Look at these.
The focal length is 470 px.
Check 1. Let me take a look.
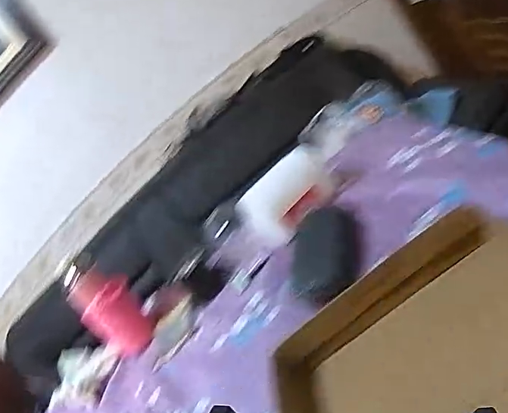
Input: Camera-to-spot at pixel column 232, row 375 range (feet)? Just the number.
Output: 1.5
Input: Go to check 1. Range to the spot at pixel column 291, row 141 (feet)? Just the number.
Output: 5.3
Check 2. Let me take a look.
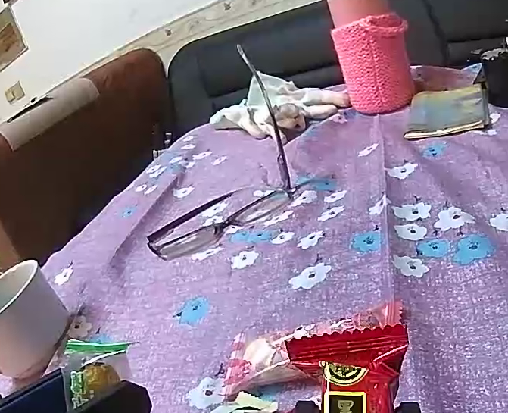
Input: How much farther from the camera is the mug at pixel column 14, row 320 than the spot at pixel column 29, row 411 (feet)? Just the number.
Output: 0.5
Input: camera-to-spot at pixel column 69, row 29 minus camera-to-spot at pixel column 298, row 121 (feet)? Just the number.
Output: 4.8
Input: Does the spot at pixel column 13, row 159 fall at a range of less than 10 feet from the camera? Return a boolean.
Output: True
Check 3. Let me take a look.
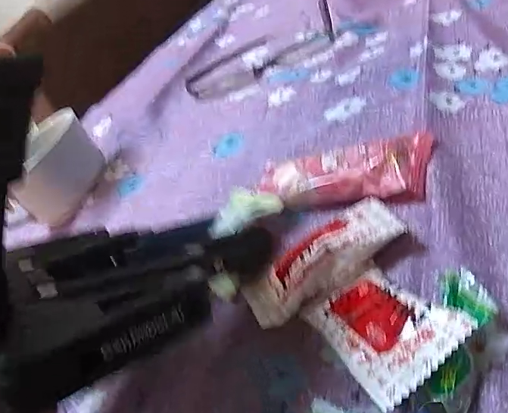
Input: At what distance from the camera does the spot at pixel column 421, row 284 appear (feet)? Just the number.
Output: 0.6
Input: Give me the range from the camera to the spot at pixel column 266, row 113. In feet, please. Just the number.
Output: 1.1
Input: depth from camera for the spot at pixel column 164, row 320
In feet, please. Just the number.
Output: 0.5
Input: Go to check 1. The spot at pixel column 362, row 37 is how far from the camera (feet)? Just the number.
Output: 5.8
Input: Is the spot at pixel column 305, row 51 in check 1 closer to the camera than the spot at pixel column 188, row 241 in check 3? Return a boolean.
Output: False
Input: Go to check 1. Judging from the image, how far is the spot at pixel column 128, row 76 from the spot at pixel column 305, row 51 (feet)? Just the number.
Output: 2.2
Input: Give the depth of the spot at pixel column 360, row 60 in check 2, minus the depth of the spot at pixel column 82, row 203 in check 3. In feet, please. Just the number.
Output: 0.4
